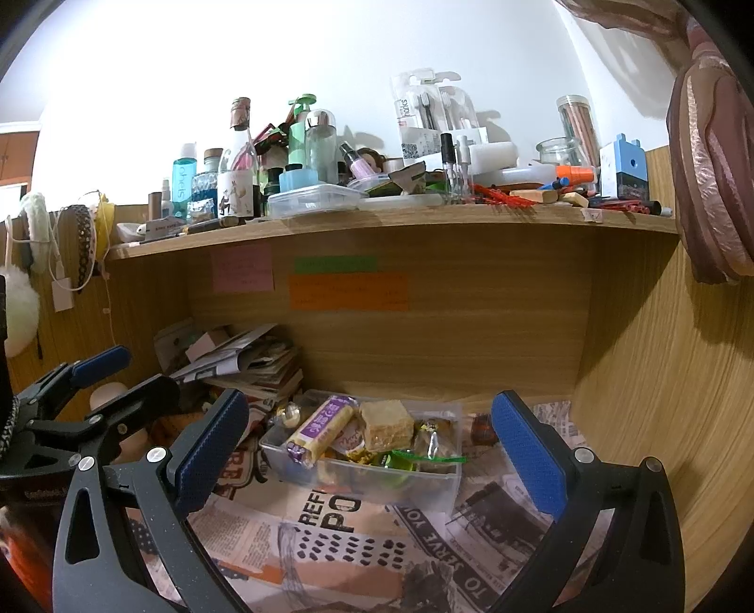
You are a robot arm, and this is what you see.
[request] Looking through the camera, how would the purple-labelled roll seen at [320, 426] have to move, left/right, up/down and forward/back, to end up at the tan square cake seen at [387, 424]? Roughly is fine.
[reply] 3 inches right, 1 inch up and 1 inch back
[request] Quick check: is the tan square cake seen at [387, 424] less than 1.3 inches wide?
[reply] no
